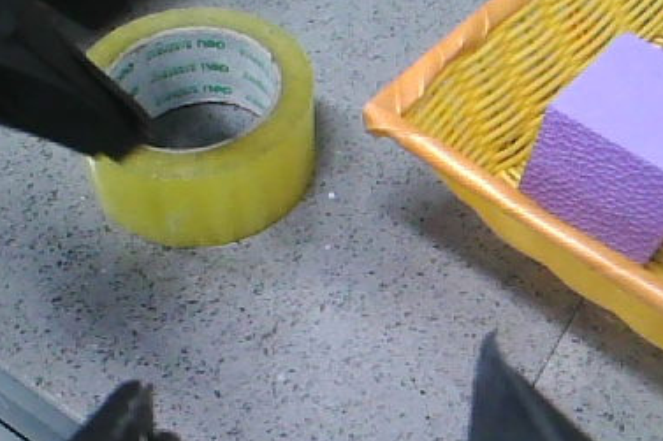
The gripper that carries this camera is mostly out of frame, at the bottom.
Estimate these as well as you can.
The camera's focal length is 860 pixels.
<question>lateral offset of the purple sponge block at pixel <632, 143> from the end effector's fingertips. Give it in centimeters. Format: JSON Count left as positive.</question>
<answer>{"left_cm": -11.8}</answer>
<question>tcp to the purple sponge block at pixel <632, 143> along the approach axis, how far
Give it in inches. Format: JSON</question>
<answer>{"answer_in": 8.3}</answer>
